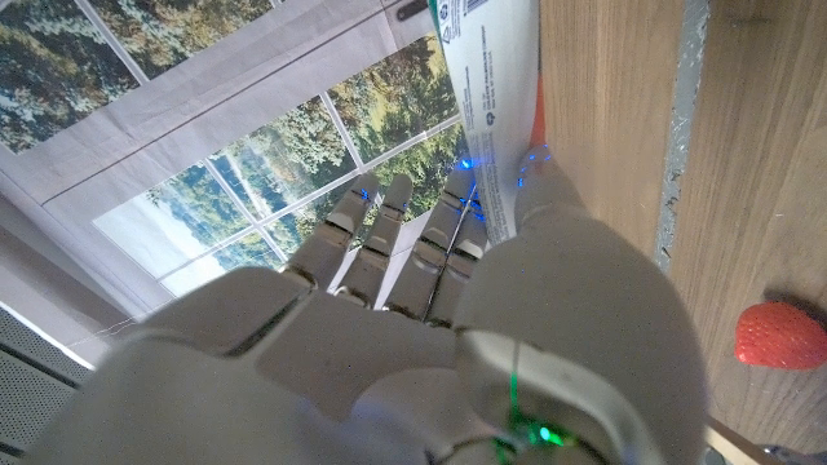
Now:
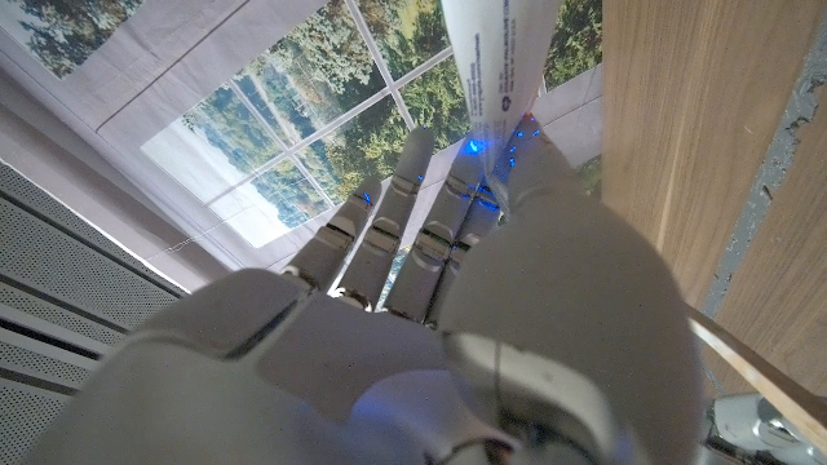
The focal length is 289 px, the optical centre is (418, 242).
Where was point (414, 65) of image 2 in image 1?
[381, 151]
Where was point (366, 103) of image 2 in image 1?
[337, 182]
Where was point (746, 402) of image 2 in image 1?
hidden
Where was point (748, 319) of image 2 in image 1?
hidden
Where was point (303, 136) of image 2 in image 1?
[273, 210]
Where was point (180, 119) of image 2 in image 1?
[144, 194]
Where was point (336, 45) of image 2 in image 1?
[312, 134]
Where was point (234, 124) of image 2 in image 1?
[203, 199]
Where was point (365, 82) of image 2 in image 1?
[337, 164]
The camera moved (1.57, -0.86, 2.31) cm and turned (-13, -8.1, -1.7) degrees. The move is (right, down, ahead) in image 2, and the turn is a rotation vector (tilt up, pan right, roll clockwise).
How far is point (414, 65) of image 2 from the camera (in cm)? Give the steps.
Same point in image 1: (381, 151)
Lens distortion: small, but non-square pixels can throw off triangulation
Depth by eye ≈ 40.1 cm
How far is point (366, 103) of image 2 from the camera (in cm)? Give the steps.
Same point in image 1: (337, 182)
Lens distortion: small, but non-square pixels can throw off triangulation
Depth by eye ≈ 43.0 cm
